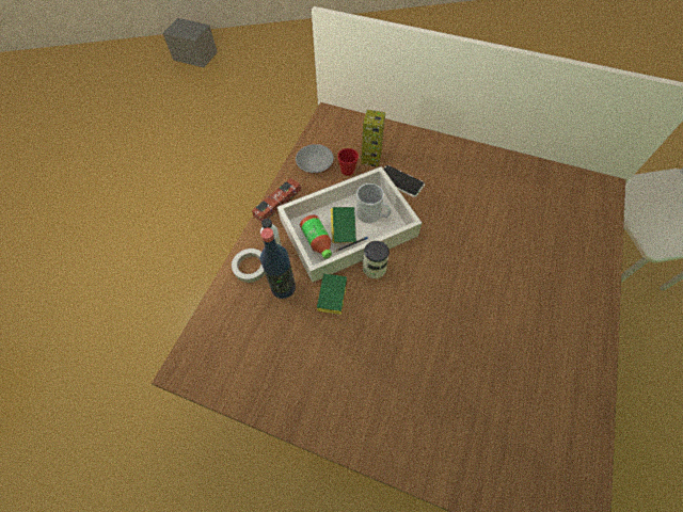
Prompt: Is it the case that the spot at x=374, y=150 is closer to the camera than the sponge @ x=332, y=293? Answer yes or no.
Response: No

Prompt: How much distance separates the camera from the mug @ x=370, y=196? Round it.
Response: Its depth is about 137 centimetres.

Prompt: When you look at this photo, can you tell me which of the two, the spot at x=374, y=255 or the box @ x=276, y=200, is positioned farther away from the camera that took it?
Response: I think the box @ x=276, y=200.

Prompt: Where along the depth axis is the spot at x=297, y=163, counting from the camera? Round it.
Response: Looks like 146 centimetres.

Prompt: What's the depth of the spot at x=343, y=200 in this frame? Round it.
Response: Around 141 centimetres.

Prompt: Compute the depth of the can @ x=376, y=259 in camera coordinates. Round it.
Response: That's 117 centimetres.

